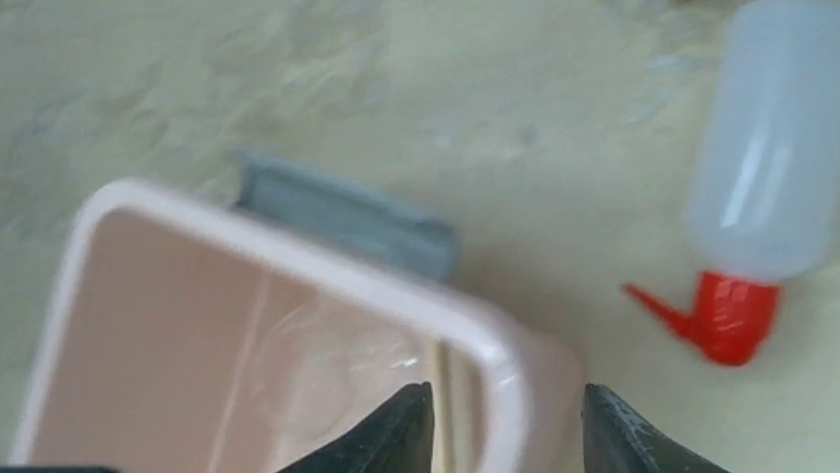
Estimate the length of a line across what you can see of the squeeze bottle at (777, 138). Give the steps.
Physical span ≈ 14.8 cm
Endpoints: (696, 347), (830, 2)
Apparent span = sqrt((830 - 696)^2 + (347 - 2)^2) = 370 px
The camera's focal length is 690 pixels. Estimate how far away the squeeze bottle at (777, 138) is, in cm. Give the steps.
Depth = focal length * physical span / apparent span = 690 * 14.8 / 370 = 27.6 cm
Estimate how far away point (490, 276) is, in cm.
36.9
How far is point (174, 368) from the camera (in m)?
0.34
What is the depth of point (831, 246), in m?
0.31
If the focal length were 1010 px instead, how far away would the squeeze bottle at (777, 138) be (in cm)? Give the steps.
Depth = focal length * physical span / apparent span = 1010 * 14.8 / 370 = 40.4 cm
